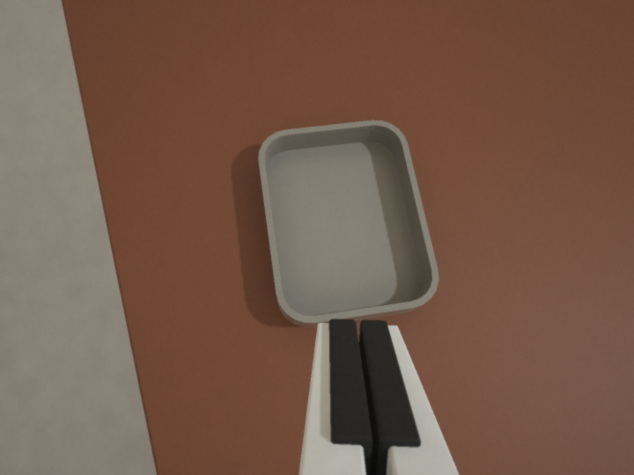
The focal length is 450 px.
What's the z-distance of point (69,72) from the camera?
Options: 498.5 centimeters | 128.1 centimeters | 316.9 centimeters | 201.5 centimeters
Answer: 128.1 centimeters
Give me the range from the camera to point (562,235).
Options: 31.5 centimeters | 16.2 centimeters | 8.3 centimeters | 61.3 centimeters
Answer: 31.5 centimeters
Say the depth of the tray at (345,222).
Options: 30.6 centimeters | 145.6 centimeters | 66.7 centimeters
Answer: 30.6 centimeters
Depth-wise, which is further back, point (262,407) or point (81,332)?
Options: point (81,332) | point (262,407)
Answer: point (81,332)
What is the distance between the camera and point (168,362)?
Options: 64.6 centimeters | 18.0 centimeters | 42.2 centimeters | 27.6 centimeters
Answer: 27.6 centimeters
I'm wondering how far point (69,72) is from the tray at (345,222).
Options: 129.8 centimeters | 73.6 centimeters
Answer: 129.8 centimeters
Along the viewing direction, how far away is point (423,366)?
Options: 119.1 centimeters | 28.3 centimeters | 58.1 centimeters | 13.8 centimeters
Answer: 28.3 centimeters
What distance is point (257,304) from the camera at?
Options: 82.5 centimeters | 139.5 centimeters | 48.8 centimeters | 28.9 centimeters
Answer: 28.9 centimeters
